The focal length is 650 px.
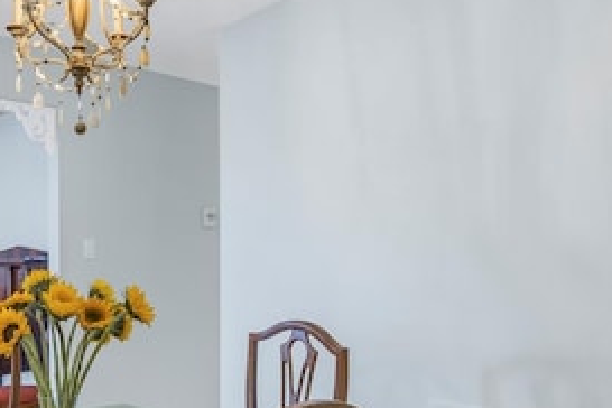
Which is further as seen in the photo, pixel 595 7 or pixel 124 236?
pixel 124 236

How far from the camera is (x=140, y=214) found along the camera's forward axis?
3.72m

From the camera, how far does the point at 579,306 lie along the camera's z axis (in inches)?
84.2

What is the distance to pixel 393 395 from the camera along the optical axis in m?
2.47

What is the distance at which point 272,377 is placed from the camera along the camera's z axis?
286cm

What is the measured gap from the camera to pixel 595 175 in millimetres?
2157

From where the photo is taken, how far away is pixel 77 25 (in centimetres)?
147

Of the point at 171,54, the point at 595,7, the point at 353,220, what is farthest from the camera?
the point at 171,54

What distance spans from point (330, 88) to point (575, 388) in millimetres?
1410

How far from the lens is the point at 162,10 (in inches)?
118

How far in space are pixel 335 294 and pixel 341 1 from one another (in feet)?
3.83

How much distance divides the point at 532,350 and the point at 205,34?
210 cm

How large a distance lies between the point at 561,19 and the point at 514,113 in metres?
0.29

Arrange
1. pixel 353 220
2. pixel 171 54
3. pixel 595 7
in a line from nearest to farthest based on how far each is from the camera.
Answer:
1. pixel 595 7
2. pixel 353 220
3. pixel 171 54

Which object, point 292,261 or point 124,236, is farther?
point 124,236

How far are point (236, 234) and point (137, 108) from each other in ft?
3.85

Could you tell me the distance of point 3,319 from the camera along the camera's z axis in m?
1.32

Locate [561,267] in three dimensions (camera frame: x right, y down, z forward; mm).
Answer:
(742, 210, 2183)

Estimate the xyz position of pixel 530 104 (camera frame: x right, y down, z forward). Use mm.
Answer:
(664, -294, 2295)

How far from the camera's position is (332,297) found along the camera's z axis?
2.70m

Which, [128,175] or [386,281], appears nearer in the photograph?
[386,281]

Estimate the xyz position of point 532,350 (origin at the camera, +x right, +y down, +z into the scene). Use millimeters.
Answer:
(681, 474, 2203)

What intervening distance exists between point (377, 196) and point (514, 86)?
581 millimetres
